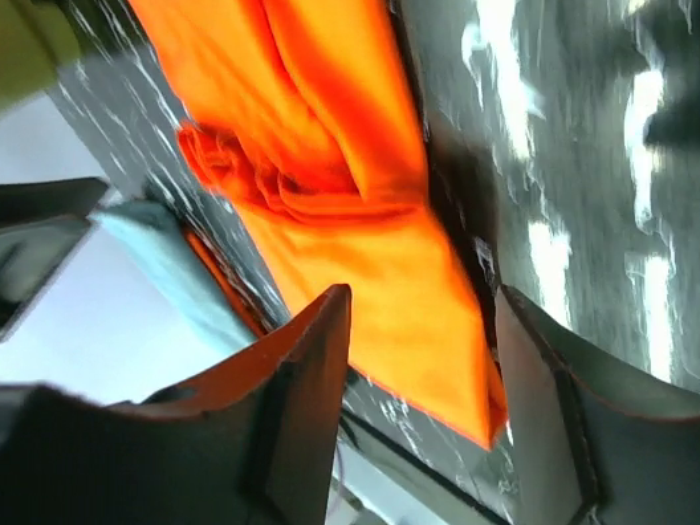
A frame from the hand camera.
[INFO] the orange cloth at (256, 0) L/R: left
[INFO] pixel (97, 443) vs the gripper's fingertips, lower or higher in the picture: lower
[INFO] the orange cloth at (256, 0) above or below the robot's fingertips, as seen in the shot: above
